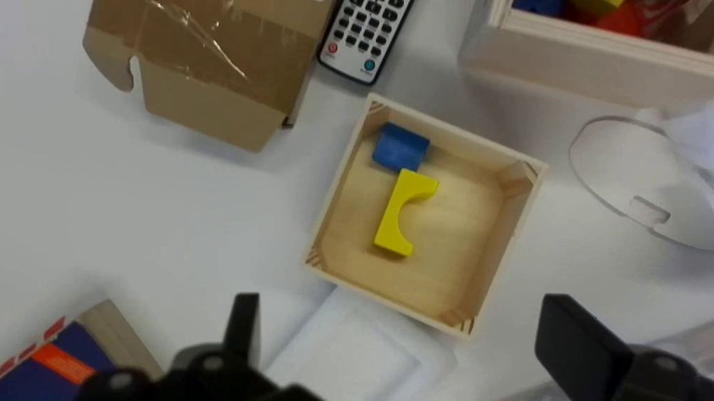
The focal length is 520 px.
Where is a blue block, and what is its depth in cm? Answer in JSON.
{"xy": [401, 146], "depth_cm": 39.1}
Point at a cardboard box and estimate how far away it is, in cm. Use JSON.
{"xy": [222, 51], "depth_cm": 37.0}
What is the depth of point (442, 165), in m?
0.409
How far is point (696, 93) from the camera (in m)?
0.290
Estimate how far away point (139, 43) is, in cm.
36.8
